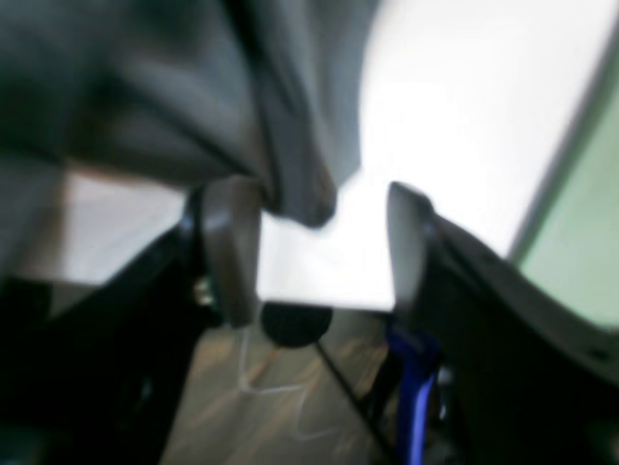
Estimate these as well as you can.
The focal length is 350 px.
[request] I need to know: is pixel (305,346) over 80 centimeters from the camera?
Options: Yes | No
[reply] Yes
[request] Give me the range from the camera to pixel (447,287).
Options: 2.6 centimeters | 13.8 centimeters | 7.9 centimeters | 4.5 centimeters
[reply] 7.9 centimeters
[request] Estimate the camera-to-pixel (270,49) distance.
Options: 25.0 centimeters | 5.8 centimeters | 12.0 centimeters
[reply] 12.0 centimeters
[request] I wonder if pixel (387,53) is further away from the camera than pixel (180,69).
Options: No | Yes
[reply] Yes
